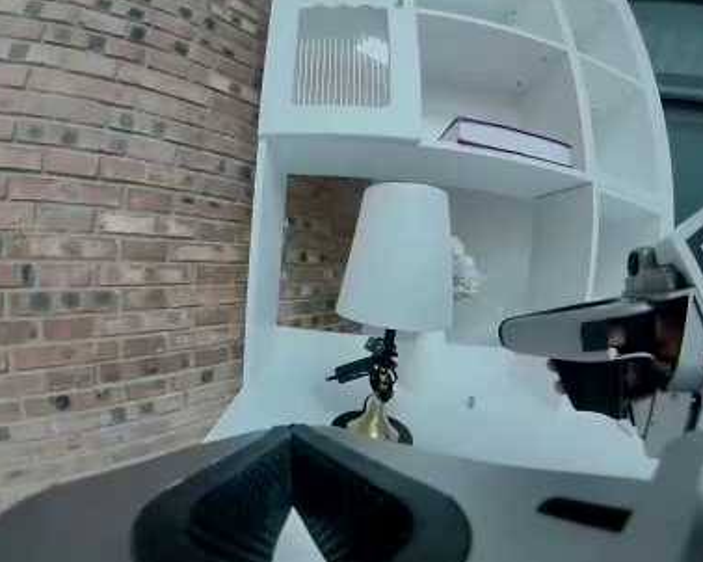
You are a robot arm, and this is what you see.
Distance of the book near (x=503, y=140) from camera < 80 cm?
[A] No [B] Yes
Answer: B
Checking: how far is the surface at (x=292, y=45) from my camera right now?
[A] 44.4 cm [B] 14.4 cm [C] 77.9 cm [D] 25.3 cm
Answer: A
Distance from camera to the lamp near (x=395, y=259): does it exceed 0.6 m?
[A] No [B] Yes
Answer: A
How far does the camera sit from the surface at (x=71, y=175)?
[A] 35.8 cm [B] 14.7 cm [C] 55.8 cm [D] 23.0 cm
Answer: A
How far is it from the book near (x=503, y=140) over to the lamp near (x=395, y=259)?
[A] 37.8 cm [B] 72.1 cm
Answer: A
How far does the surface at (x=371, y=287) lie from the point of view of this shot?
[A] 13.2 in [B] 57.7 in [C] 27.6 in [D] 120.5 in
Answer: A
